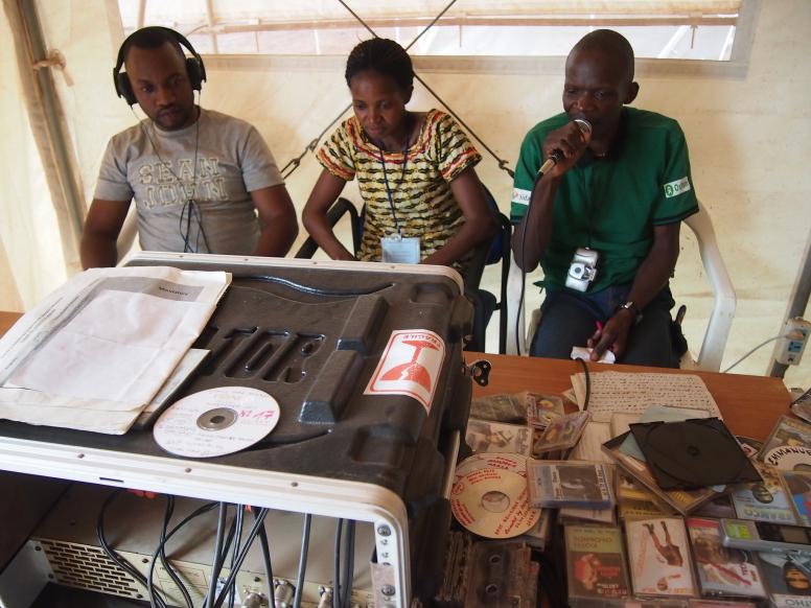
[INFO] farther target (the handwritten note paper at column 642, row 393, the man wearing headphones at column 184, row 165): man wearing headphones
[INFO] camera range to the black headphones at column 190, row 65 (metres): 1.8
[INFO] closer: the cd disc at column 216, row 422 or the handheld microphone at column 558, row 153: cd disc
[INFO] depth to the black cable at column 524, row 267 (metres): 1.6
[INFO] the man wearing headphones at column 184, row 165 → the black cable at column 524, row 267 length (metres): 0.8
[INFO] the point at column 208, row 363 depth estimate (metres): 1.0
